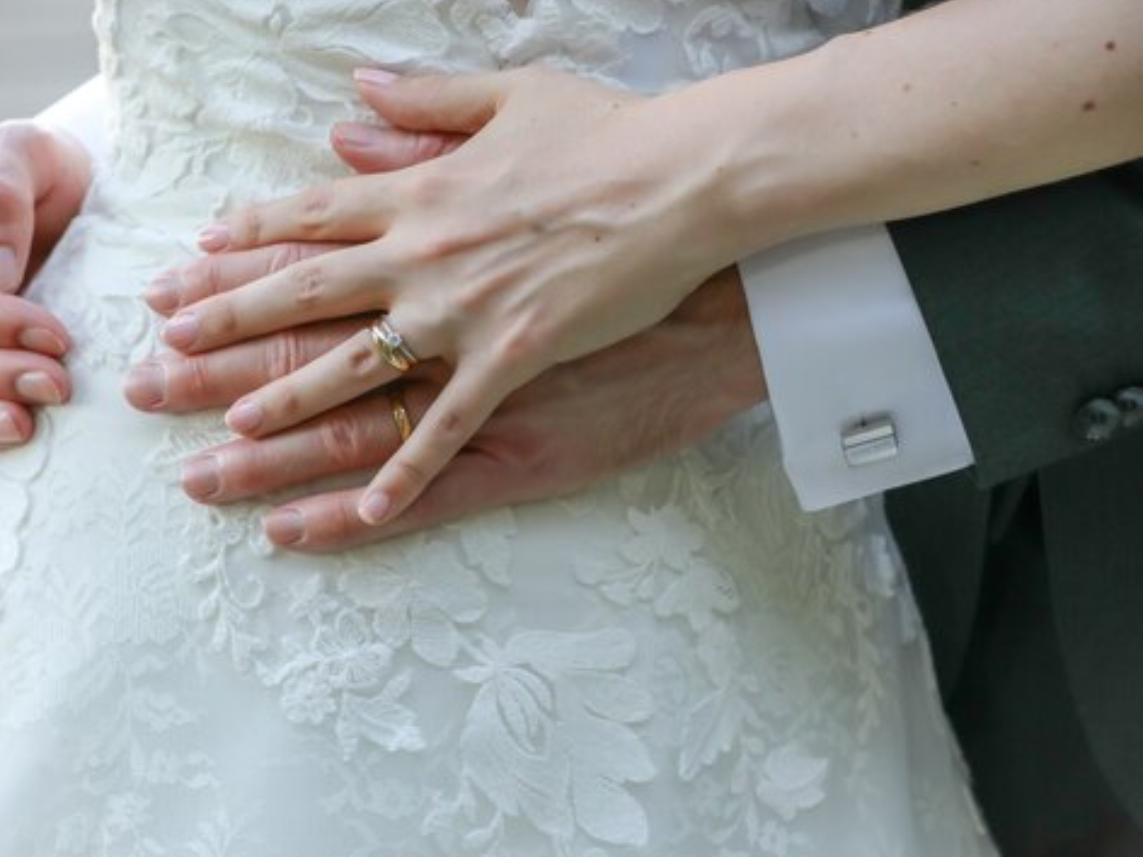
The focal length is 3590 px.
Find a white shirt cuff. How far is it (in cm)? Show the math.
Position in the image: (851, 366)
Endpoints: (807, 238), (892, 487)
Apparent span = √((892 − 807)² + (487 − 238)²) = 263 px
Real span ≈ 6.8 cm
Distance = focal length × real span ÷ apparent span = 3590 × 6.8 ÷ 263 = 92.8 cm
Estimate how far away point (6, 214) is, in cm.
101.3
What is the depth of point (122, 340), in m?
0.973
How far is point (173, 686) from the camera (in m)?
0.933
